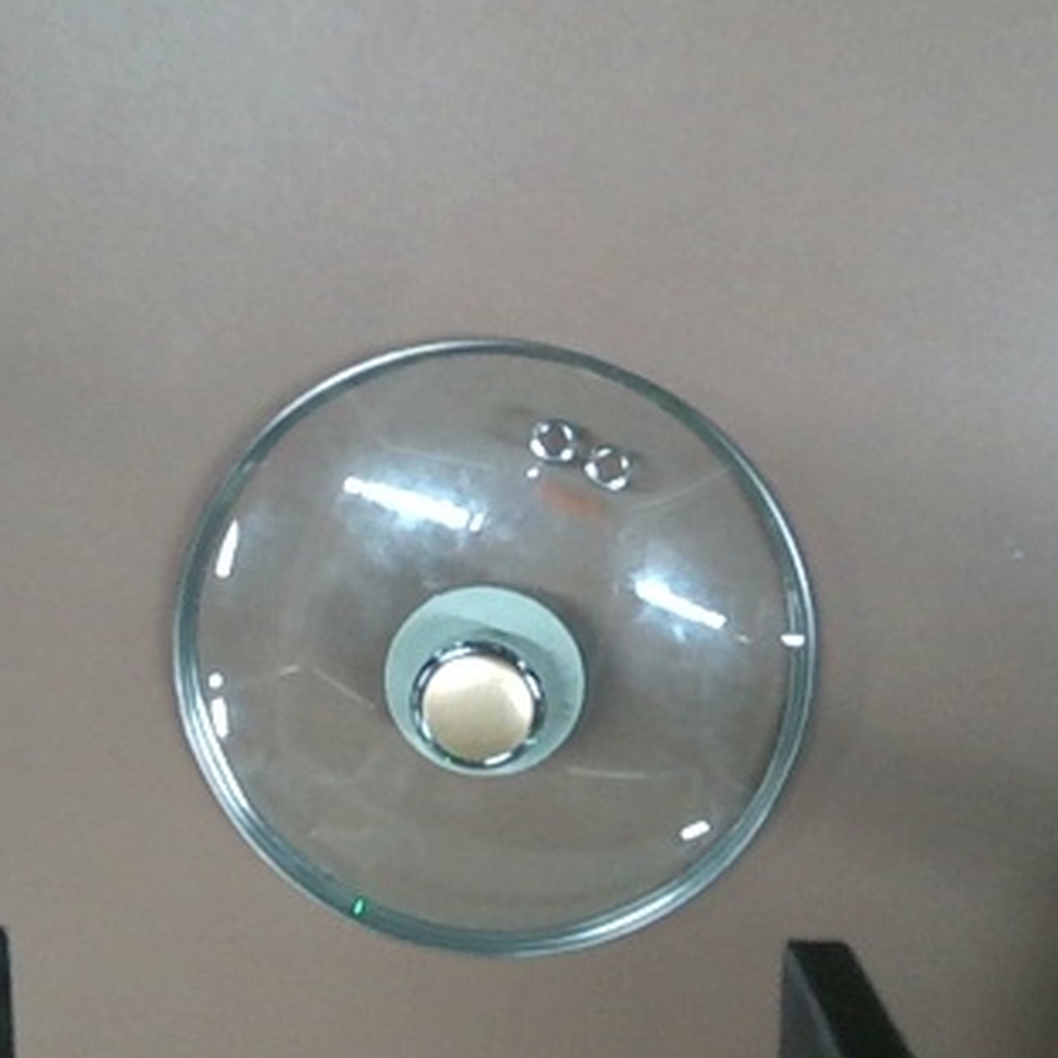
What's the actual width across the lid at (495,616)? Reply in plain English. Measured across, the lid at (495,616) comes to 9.4 inches.
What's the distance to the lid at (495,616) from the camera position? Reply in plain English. The camera sees the lid at (495,616) at a depth of 18.4 inches.
